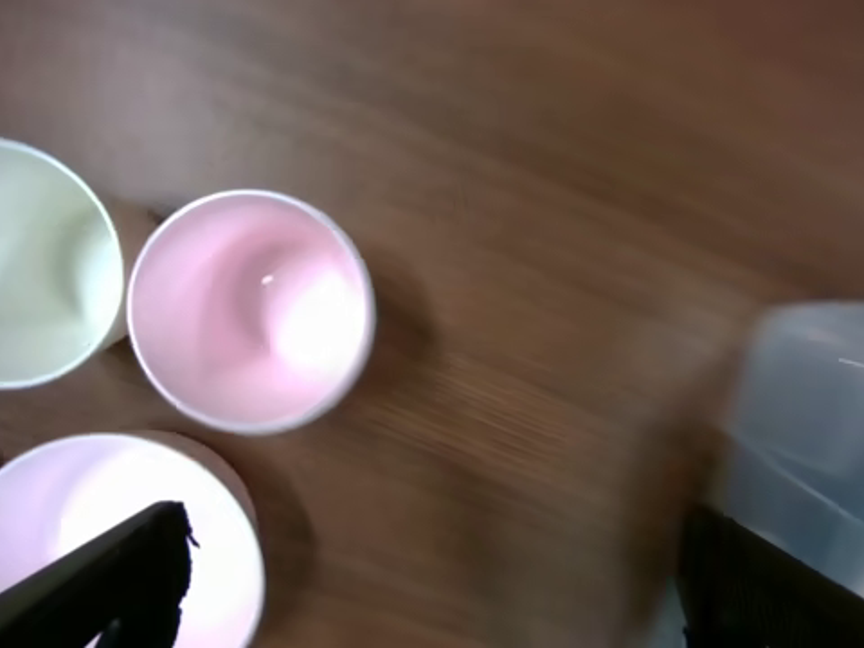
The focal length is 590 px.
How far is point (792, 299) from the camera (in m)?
0.289
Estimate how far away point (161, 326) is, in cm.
19.2
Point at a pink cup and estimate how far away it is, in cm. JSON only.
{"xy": [249, 294], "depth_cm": 26.3}
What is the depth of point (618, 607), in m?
0.299
